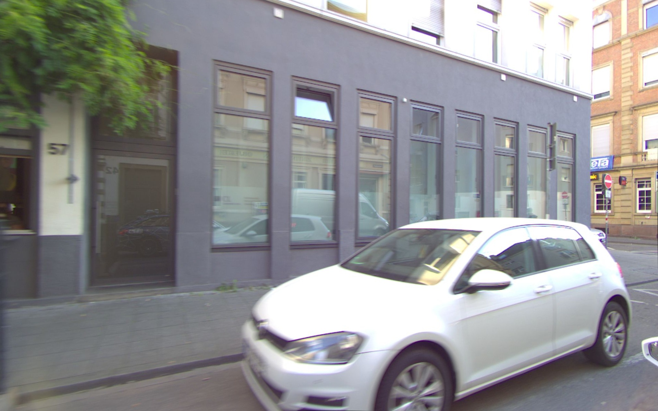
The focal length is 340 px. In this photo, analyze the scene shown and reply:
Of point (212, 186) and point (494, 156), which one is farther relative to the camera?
point (494, 156)

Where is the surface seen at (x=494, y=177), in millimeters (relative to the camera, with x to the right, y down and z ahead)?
(4931, -902, 10243)

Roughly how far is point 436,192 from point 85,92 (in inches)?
277

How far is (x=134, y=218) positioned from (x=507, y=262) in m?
5.65

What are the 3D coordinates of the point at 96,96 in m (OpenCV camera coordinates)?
(-3.05, -1.39, 4.37)

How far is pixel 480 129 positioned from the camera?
892cm

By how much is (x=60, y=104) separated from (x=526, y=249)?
6.15 m

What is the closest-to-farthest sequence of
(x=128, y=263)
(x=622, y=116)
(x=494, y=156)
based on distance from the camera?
(x=128, y=263) < (x=494, y=156) < (x=622, y=116)

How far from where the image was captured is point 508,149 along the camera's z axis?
950cm

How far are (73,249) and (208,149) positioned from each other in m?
2.41

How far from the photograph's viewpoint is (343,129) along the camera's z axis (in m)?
6.97

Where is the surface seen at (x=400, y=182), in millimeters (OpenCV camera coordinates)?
(1566, -548, 7632)

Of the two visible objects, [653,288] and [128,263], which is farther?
[653,288]

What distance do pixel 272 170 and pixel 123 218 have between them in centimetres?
264

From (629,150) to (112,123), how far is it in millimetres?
28279

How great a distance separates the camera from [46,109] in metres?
4.75

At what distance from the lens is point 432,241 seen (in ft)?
13.8

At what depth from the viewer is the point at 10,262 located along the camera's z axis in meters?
4.67

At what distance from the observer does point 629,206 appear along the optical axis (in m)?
21.9

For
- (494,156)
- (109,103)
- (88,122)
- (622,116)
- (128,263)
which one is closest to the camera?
(109,103)

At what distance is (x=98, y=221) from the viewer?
5.48 meters

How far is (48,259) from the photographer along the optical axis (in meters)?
4.77

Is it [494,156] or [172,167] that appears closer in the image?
[172,167]
